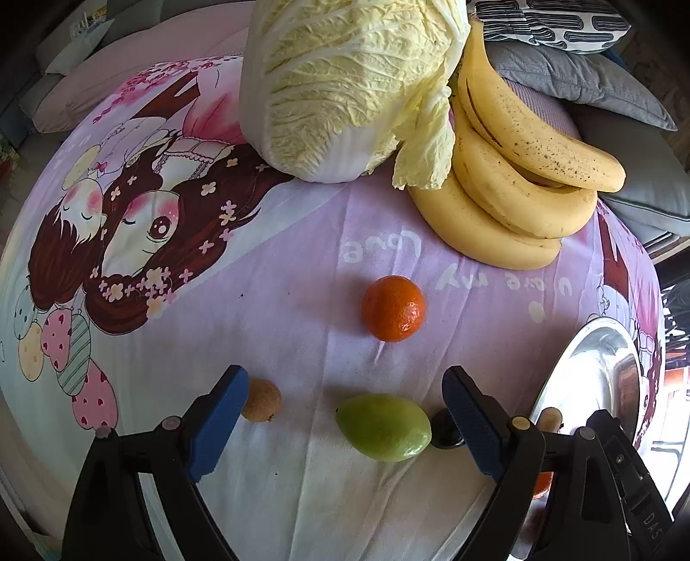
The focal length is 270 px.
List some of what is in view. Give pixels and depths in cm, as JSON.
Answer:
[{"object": "green fruit", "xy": [383, 427], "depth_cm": 12.3}, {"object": "pink printed cloth", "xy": [301, 337], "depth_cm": 15.5}]

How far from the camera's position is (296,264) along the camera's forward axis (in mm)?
165

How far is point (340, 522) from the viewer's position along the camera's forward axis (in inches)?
4.92

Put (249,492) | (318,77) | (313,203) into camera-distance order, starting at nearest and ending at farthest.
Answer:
(318,77)
(249,492)
(313,203)

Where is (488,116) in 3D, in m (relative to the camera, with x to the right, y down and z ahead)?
(0.078, -0.098, 0.103)

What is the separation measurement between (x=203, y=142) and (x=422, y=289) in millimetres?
224

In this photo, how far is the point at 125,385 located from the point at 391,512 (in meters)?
0.204

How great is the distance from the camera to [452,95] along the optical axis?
0.118 meters

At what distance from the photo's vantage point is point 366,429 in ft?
0.407

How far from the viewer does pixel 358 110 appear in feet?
0.305

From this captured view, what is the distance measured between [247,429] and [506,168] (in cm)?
22.5

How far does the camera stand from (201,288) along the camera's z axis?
15.7 centimetres

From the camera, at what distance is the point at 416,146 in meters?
0.098

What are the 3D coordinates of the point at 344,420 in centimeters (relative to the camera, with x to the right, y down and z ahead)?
(0.0, 6.6, 12.9)

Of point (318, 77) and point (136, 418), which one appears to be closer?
point (318, 77)

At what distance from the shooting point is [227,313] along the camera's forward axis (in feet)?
0.506

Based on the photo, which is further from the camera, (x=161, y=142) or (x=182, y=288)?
(x=161, y=142)
